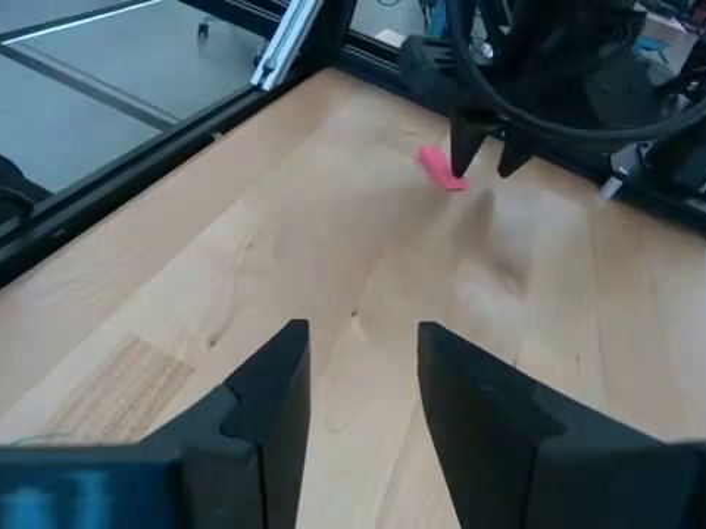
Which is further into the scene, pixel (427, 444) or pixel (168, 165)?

pixel (168, 165)

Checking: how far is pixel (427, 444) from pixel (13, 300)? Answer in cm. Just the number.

19.2

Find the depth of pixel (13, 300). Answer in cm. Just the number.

19.9

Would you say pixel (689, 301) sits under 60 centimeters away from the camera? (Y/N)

Y

